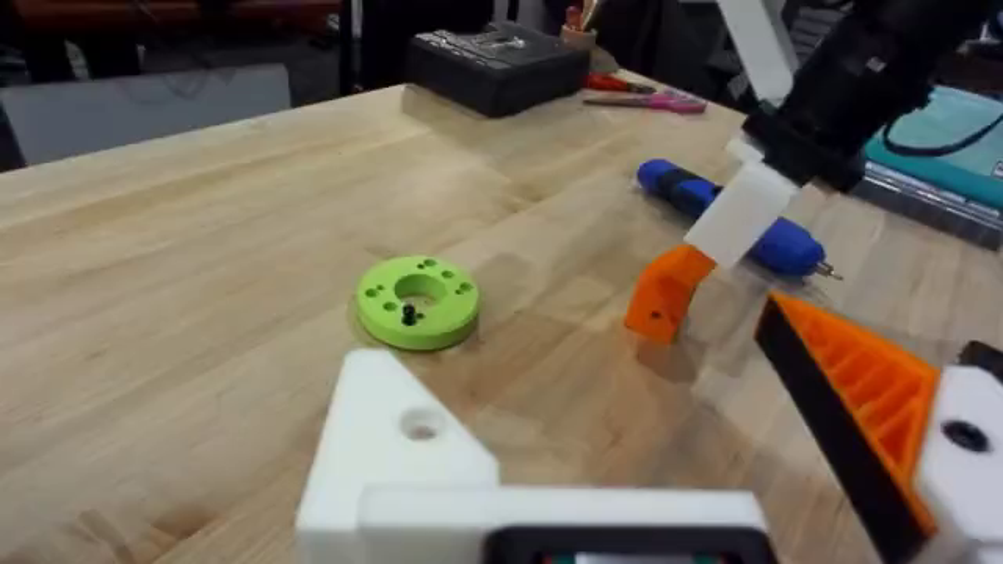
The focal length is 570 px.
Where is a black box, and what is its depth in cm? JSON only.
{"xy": [503, 69], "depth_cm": 70.9}
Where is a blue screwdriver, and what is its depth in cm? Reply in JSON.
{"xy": [789, 253], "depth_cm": 51.4}
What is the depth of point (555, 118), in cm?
76.7
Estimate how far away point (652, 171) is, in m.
0.61
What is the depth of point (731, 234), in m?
0.35
